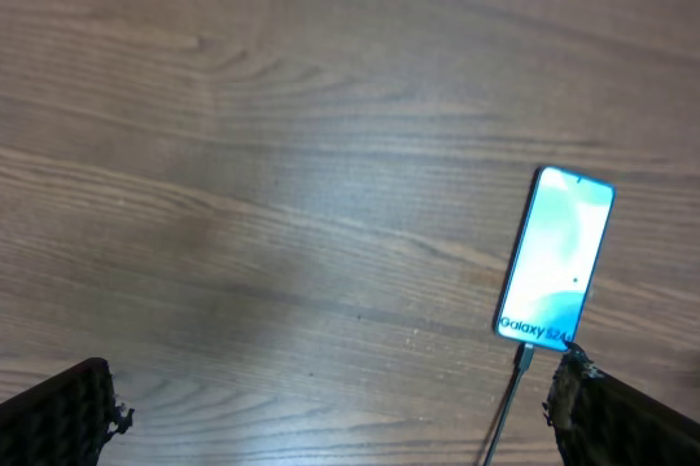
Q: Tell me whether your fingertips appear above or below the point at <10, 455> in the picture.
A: Above
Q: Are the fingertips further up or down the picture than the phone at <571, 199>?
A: Down
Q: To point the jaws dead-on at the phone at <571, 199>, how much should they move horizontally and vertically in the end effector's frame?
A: Right 22.3 centimetres; down 6.4 centimetres
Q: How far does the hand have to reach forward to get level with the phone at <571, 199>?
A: 27.8 centimetres
